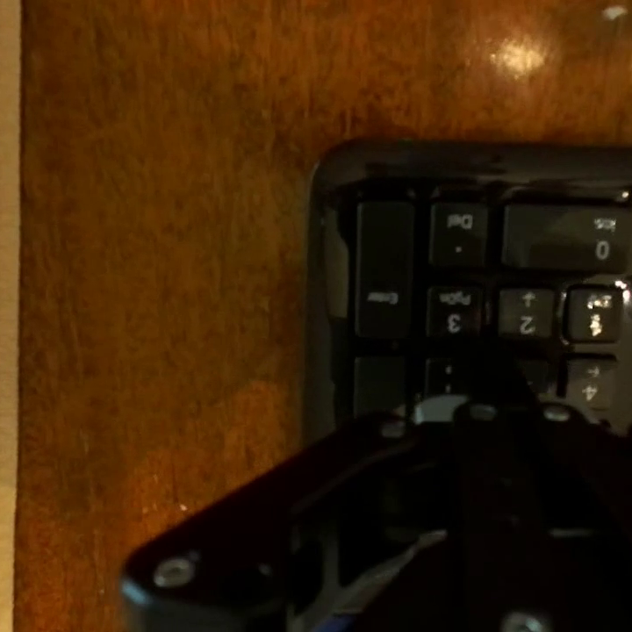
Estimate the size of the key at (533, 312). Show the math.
Actual size ≈ 1.5 cm
Opposite edges: (498, 311), (554, 314)
Size in pixels = √((554 − 498)² + (314 − 311)²) = 56 px
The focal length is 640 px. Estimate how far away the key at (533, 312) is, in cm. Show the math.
Distance from the camera = focal length × actual size / size in pixels = 640 × 1.5 / 56 = 17.1 cm
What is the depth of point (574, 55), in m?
0.171
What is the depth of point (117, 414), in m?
0.192
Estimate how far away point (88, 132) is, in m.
0.171
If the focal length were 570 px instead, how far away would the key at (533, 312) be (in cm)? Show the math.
Distance from the camera = focal length × actual size / size in pixels = 570 × 1.5 / 56 = 15.3 cm
